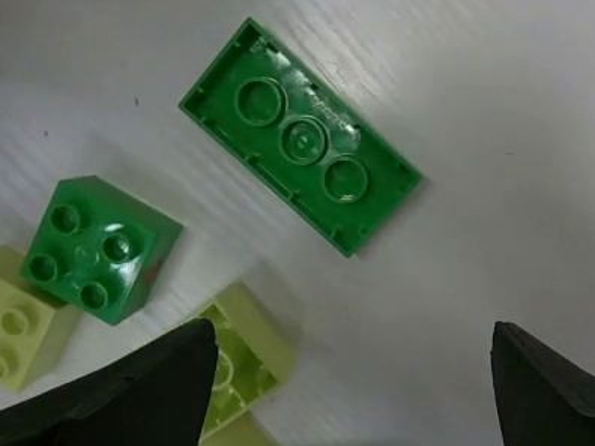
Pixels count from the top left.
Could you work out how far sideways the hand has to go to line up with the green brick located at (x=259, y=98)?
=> 26mm left, roughly.
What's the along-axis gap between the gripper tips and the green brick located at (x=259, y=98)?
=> 58mm along the approach axis.
